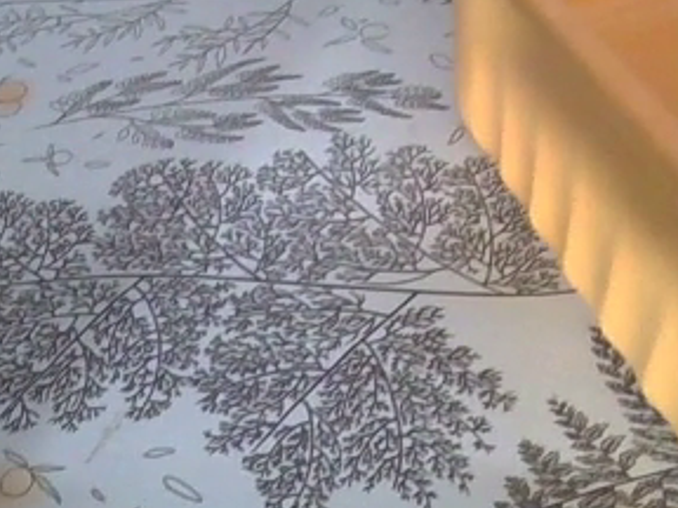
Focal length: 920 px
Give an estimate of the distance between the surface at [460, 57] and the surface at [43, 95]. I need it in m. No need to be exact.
Approximately 0.12 metres.
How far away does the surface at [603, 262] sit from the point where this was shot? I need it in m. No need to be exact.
Somewhere near 0.17 metres.
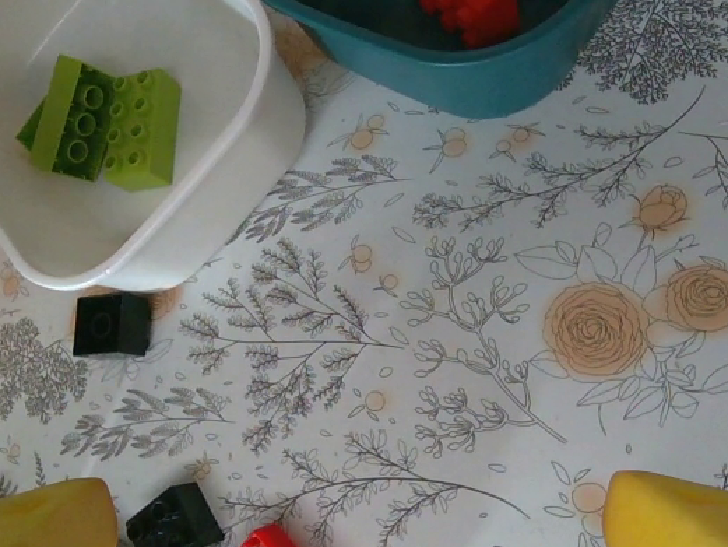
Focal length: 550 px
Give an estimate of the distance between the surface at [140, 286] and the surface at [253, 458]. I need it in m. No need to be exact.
Approximately 0.10 metres.
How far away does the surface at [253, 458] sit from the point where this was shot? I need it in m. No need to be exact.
Somewhere near 0.26 metres.
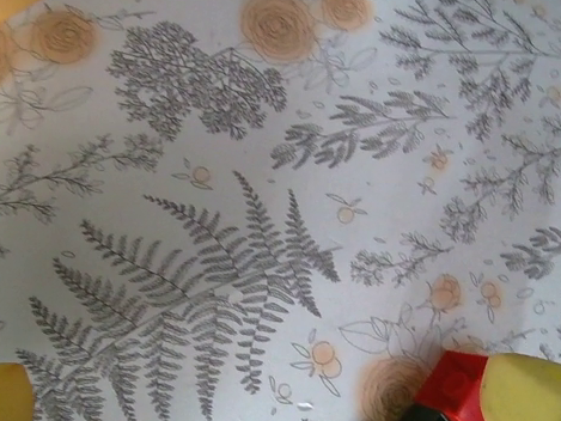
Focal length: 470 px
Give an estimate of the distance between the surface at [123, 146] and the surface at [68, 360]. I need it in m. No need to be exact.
Approximately 0.09 metres.
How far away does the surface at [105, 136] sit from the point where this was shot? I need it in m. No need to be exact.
Somewhere near 0.21 metres.
